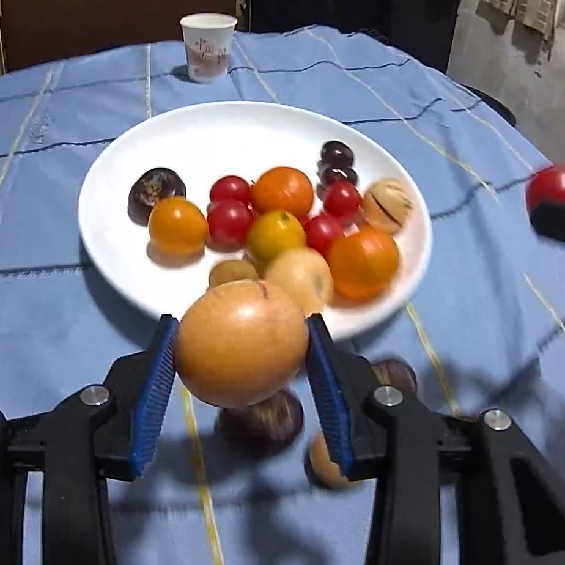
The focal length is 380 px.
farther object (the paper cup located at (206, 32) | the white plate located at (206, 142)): The paper cup.
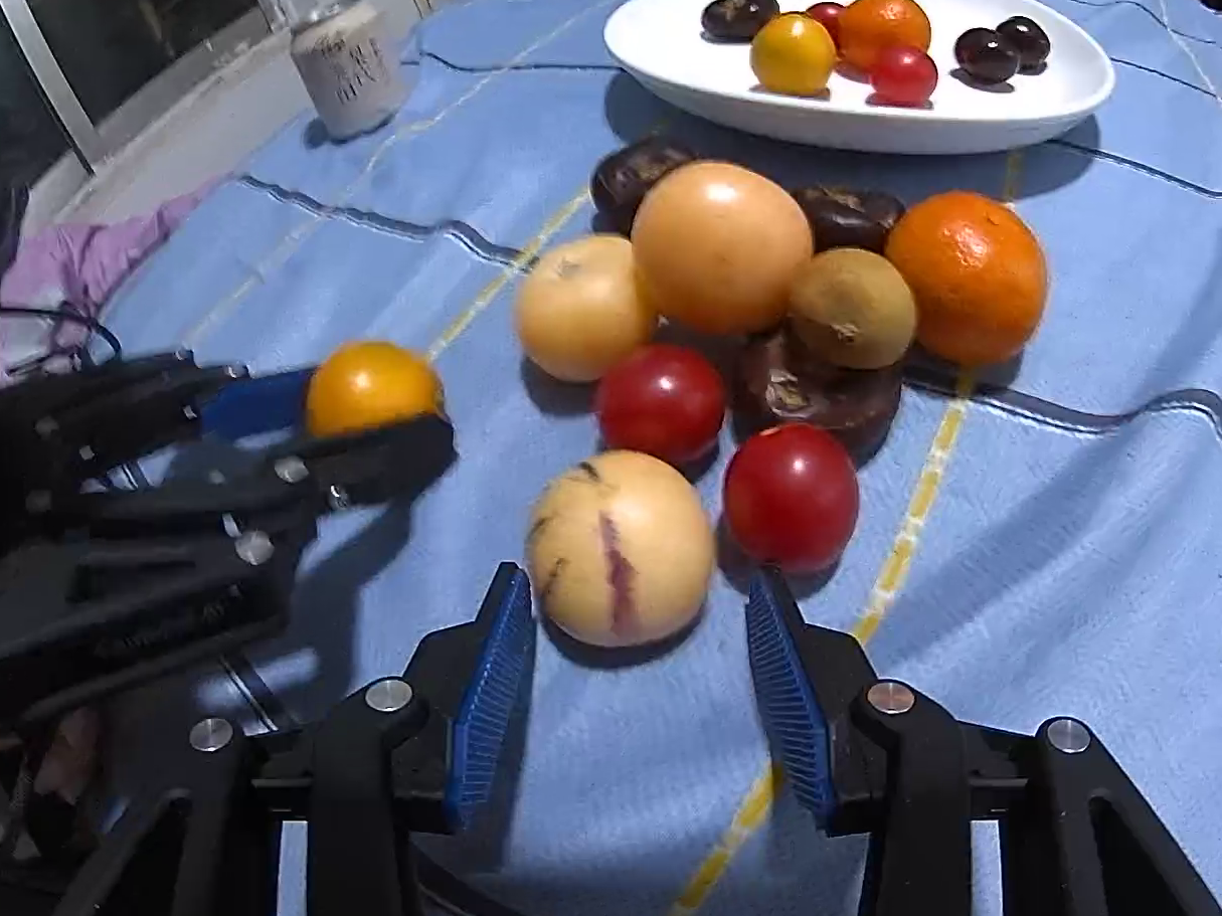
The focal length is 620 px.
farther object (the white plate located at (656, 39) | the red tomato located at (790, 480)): The white plate.
